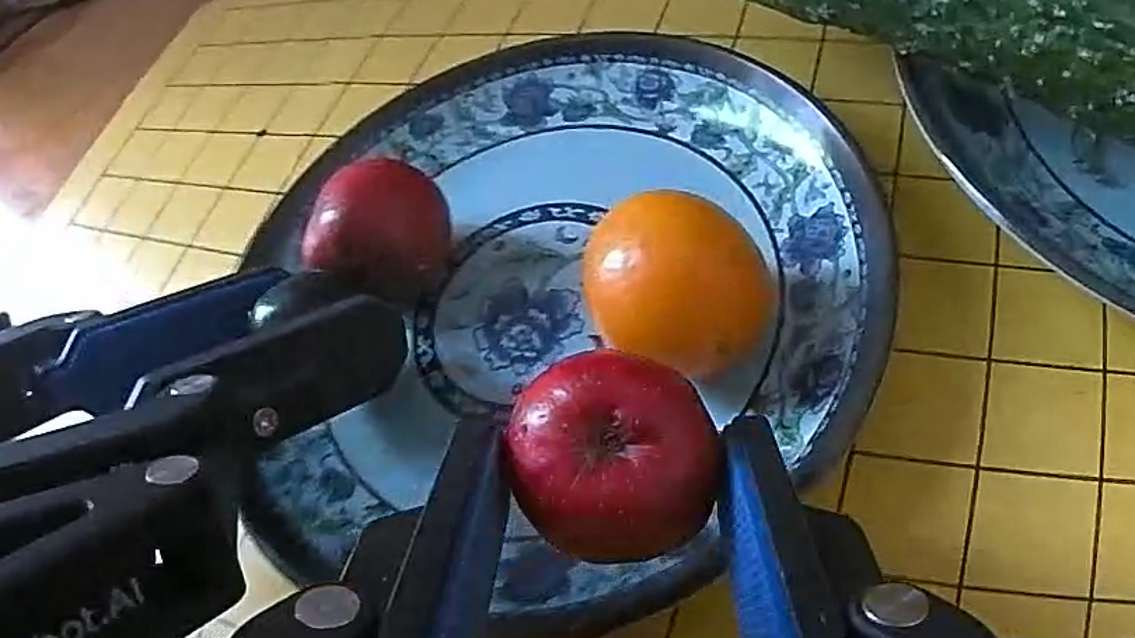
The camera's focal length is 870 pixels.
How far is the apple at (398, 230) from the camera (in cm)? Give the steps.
Physical size ≈ 3.2 cm
Opposite edges: (314, 200), (453, 250)
Apparent size = √((453 - 314)² + (250 - 200)²) = 148 px
Distance from the camera = focal length · physical size / apparent size = 870 · 3.2 / 148 = 18.8 cm
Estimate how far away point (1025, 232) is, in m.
0.14
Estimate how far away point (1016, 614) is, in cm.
12.2
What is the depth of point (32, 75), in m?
0.36
